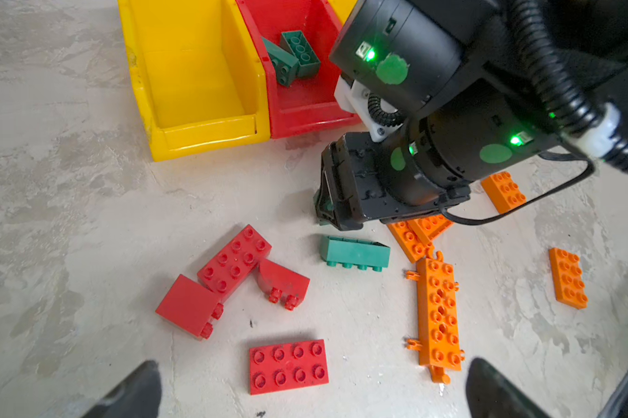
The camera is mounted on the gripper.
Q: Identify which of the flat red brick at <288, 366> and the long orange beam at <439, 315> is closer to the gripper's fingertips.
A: flat red brick
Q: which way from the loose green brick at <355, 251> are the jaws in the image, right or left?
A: left
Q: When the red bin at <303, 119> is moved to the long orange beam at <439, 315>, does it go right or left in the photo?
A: right
